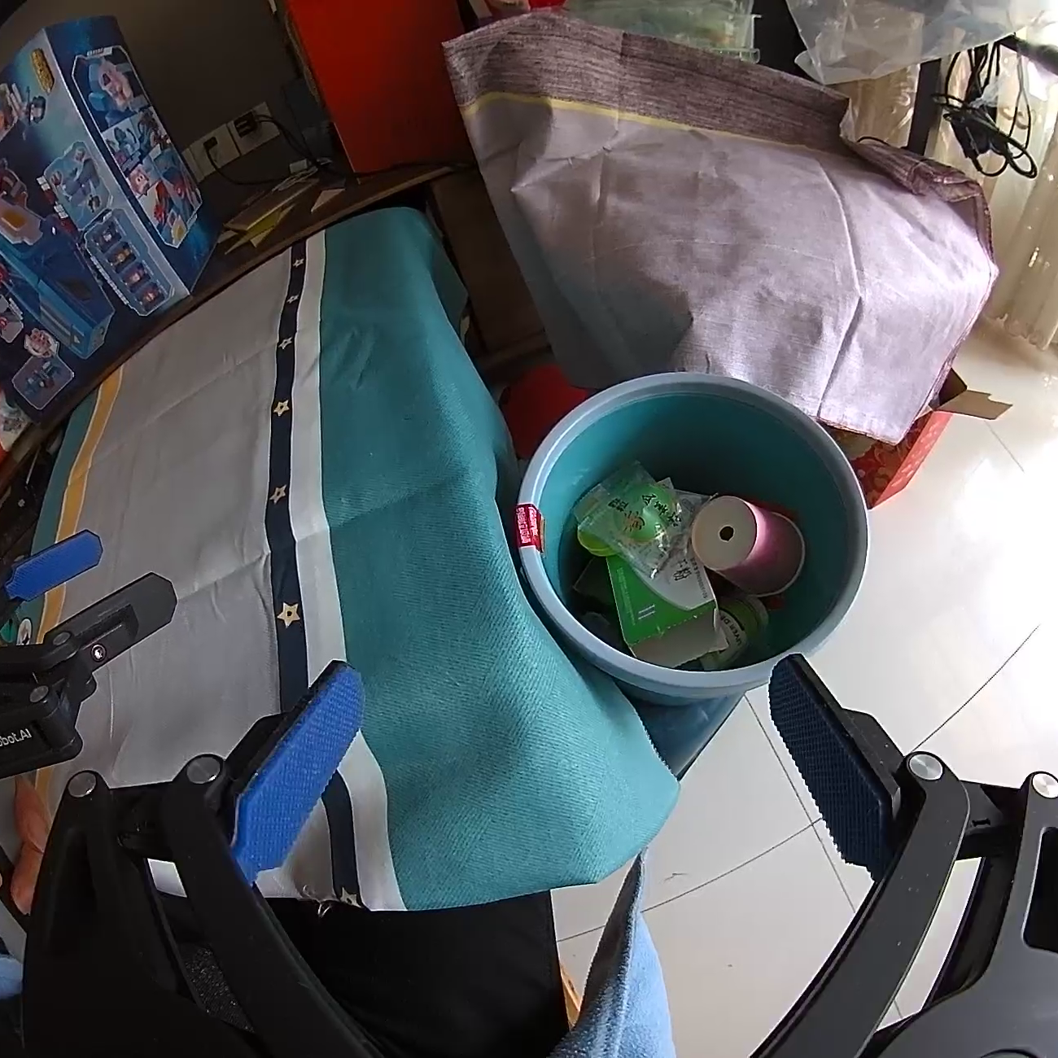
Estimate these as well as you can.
Query: Is the pink tape roll too wide to fit between the fingers when they open to 0.09 m? Reply YES or NO.
Result: NO.
Query: Tell me which way the teal trash bin at (702, 431) should move sideways to be centred in the frame.
Result: Left.
Query: Does the pink tape roll have to move left or right to be centred horizontally in the picture?
Result: Left.
